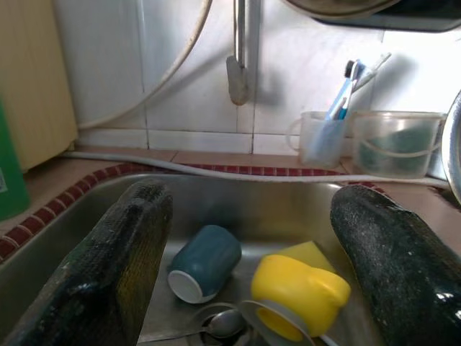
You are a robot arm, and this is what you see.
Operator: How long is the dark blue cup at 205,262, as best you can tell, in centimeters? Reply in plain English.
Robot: The longest visible dimension of the dark blue cup at 205,262 is 11.2cm.
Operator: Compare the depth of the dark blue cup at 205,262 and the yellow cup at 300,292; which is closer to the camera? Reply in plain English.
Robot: Measured from the camera, the closer of the dark blue cup at 205,262 and the yellow cup at 300,292 is the yellow cup.
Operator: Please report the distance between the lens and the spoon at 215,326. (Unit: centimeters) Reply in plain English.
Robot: In this image, the depth of the spoon at 215,326 is roughly 37.4cm.
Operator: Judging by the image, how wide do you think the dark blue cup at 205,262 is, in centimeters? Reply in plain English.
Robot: The real width of the dark blue cup at 205,262 is roughly 7.8cm.
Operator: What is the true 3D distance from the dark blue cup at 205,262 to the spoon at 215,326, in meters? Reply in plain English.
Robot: The distance of the dark blue cup at 205,262 from the spoon at 215,326 is about 0.081m.
